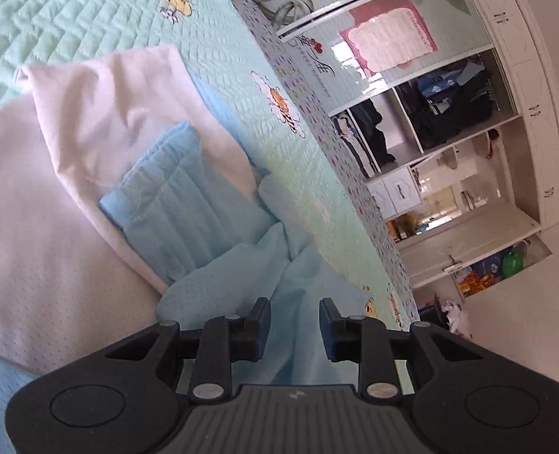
how far away is pixel 483,163 from the camera in this shot
A rough figure will do.
It's 284 cm away.

How far is pixel 483,163 to pixel 347,199? A rough figure will do.
Close to 315 cm.

Compute the depth of pixel 47,160 in camera coordinates. A rough figure will do.
Looks like 10 cm.

Pixel 330,41: less than 300 cm from camera?
Yes

What depth does the camera see pixel 472,251 at? A rough figure will do.
That's 252 cm.

